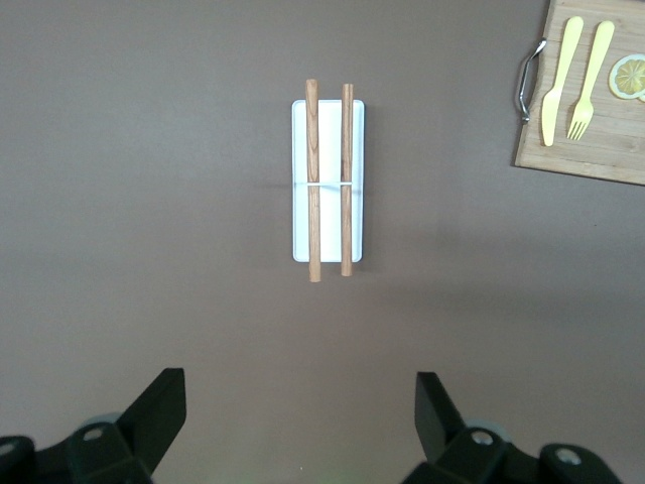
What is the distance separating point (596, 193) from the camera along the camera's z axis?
1.938 ft

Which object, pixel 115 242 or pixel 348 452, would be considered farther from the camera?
pixel 348 452

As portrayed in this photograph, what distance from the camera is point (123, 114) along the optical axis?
0.585m

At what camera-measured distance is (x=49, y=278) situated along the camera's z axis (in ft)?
2.061

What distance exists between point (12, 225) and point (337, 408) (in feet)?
1.976

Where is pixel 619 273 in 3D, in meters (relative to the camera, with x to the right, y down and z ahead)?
(0.462, 0.043, 0.609)

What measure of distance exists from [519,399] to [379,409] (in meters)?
0.234

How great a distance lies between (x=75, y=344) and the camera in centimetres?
64.6

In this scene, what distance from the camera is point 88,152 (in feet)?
1.954

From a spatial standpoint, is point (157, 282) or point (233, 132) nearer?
point (233, 132)

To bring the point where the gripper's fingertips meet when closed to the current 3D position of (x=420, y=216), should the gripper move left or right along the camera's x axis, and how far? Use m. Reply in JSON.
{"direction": "right", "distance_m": 0.157}

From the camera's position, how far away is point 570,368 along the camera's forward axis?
2.086ft

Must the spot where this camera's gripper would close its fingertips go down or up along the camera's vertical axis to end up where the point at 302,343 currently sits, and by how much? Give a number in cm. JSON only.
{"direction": "down", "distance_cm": 9.6}

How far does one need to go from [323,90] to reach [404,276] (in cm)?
31.0

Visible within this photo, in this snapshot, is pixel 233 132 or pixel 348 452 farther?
pixel 348 452

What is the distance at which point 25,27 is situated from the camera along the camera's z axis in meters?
0.568

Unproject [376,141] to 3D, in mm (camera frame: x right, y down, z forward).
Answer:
(76, -157, 586)

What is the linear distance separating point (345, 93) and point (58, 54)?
1.443 feet

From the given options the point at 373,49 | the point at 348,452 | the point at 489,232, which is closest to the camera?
the point at 373,49

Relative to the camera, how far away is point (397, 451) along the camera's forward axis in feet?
2.184

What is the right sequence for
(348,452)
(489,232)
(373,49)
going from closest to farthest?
1. (373,49)
2. (489,232)
3. (348,452)

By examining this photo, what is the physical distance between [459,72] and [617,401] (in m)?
0.593

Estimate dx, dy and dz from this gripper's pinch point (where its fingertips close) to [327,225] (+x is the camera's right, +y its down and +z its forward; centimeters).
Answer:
(1.2, -9.4, 43.4)

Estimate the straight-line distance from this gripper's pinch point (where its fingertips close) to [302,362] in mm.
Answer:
498

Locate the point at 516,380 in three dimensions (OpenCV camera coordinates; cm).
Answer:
(31.5, 22.2, 64.1)

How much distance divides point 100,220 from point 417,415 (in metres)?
0.608

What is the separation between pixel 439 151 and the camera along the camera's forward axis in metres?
0.586
